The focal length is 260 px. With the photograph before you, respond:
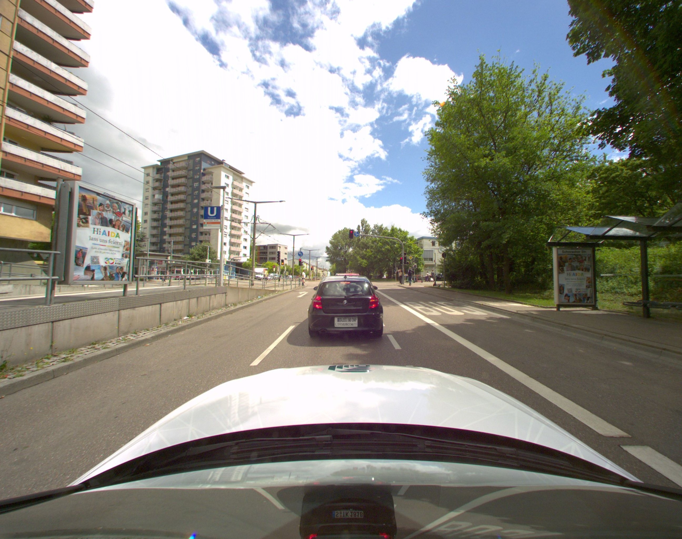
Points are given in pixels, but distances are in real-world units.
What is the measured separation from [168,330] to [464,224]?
14.2 metres

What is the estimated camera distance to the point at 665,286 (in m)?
10.5

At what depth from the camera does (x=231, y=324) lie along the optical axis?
7.47m

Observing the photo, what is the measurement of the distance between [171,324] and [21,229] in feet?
87.0

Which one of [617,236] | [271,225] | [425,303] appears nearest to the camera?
[617,236]

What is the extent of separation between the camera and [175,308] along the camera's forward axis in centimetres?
727

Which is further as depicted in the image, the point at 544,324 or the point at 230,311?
the point at 230,311

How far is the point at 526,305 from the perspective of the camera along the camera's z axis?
9978mm

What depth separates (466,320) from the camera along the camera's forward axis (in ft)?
25.3

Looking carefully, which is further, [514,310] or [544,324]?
[514,310]

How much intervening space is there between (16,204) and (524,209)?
121 feet

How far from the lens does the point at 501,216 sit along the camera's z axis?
630 inches

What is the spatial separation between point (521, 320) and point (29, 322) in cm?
1102

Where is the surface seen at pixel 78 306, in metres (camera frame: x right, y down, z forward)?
(-4.89, 0.70, 4.67)

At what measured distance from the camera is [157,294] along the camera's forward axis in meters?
6.51

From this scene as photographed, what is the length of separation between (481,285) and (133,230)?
68.8 ft

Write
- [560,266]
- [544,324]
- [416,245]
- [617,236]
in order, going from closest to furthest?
[544,324]
[617,236]
[560,266]
[416,245]

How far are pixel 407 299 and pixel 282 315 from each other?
748cm

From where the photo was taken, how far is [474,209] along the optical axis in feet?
58.8

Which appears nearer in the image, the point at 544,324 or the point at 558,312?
the point at 544,324

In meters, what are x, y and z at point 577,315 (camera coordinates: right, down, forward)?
(6.98, 1.42, 7.67)

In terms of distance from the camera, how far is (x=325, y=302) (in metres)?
5.45

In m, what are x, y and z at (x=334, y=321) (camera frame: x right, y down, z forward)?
(-0.24, 1.08, 5.26)
